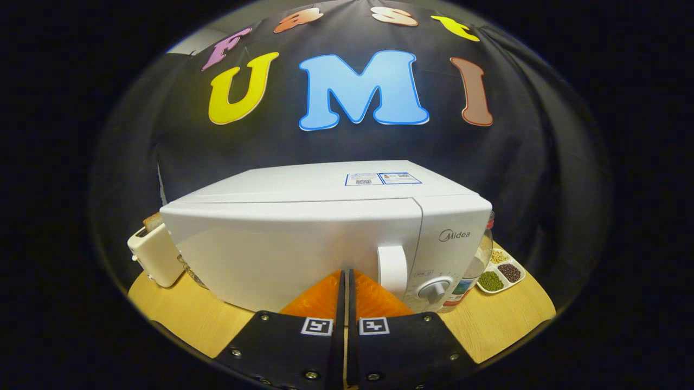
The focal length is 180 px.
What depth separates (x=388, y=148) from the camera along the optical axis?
0.44 metres

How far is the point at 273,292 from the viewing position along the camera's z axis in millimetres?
163

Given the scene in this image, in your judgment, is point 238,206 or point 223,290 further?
point 223,290

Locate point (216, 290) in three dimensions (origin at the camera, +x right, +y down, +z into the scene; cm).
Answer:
(-22.0, 16.5, 18.7)

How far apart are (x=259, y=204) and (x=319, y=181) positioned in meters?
0.08

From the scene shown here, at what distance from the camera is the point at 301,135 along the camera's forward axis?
447 millimetres

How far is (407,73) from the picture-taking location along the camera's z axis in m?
0.35

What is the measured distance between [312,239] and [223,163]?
0.57m

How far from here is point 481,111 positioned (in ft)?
1.19

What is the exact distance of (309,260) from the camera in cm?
13.5

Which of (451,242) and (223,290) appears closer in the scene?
(451,242)

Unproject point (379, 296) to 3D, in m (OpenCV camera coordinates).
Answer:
(0.017, 0.069, 0.098)

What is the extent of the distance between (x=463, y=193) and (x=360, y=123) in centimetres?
37.0

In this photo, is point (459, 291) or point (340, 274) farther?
point (459, 291)

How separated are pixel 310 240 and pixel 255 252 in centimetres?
5.9

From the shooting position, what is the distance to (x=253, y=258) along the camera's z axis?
13.7cm

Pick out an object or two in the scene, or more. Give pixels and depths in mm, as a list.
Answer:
- white microwave [304, 238]: 125 mm

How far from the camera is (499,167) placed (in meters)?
0.42
